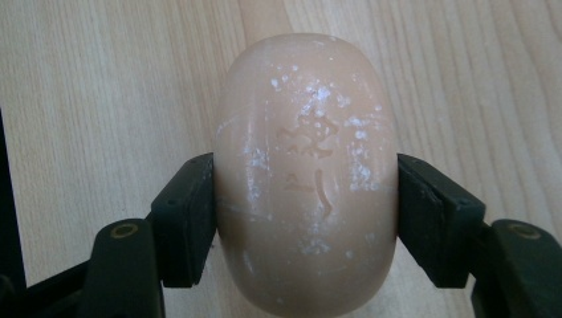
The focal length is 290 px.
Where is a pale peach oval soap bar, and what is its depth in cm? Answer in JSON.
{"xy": [306, 170], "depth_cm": 7.5}
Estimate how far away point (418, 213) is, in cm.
7.8
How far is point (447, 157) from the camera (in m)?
0.123
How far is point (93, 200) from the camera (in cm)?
12.5
